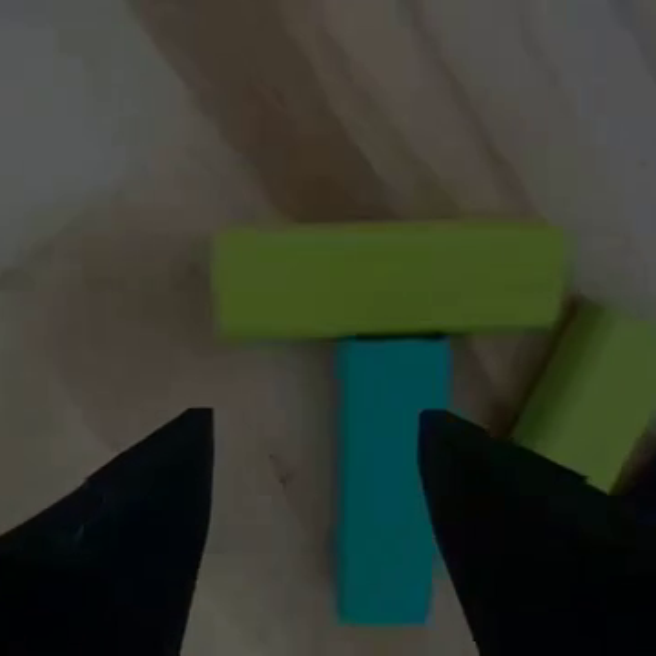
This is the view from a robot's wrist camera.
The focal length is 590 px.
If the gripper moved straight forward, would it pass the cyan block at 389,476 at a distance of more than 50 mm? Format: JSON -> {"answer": false}
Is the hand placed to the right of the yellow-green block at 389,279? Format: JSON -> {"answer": false}
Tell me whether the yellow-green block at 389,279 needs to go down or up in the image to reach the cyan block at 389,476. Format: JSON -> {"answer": "down"}
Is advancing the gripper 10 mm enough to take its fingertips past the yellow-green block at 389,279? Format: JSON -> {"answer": false}
